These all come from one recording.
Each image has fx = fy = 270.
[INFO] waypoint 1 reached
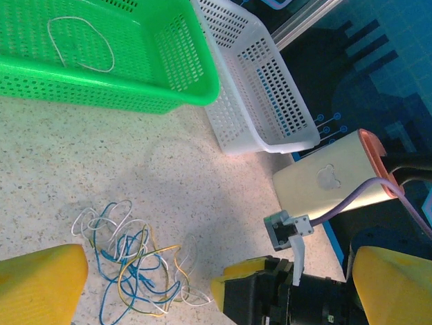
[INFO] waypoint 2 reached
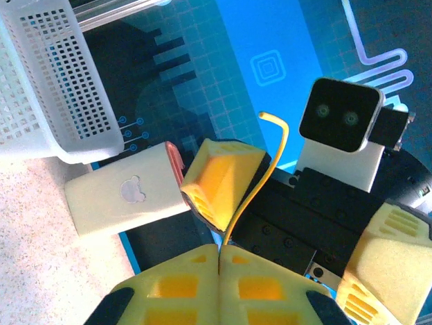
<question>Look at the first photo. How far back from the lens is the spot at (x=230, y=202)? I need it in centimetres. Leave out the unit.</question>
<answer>47.5</answer>
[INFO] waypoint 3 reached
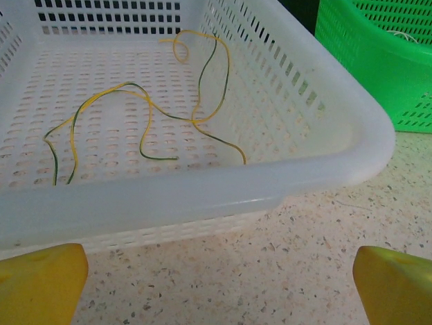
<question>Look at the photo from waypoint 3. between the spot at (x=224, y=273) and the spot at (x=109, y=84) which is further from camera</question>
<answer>spot at (x=109, y=84)</answer>
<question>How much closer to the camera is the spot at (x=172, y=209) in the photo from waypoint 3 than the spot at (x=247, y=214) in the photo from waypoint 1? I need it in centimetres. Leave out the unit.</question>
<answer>42.0</answer>
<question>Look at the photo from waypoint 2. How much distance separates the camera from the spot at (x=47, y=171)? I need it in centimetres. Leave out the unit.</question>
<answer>44.9</answer>
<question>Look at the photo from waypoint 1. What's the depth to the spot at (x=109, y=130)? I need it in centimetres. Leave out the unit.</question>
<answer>36.8</answer>
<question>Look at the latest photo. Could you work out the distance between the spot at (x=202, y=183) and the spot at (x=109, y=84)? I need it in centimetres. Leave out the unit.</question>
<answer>24.3</answer>
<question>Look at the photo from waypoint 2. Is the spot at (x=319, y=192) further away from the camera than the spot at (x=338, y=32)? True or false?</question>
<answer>False</answer>
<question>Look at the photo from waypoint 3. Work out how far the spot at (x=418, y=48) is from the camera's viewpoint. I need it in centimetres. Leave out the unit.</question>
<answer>19.1</answer>
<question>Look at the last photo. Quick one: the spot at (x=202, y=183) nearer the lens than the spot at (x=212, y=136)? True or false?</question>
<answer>True</answer>
